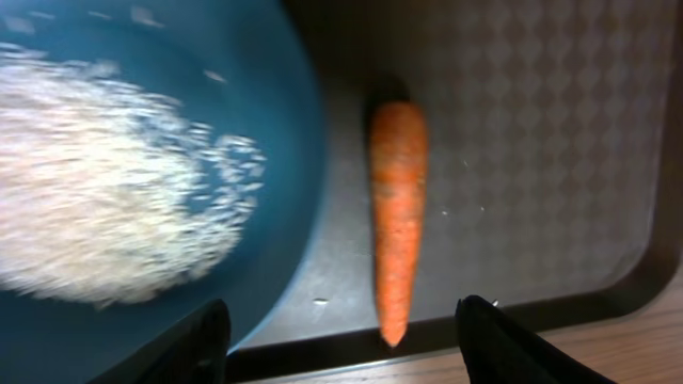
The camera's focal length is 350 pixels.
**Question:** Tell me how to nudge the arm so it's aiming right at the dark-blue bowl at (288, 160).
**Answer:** 2.5 cm left; 1.5 cm up

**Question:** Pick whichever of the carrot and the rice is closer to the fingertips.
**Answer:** The carrot

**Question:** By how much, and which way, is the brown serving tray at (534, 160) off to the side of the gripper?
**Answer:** 11.0 cm right

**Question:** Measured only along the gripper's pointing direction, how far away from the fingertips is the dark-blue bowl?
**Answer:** 8.0 cm

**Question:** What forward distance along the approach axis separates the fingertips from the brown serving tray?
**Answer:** 11.6 cm

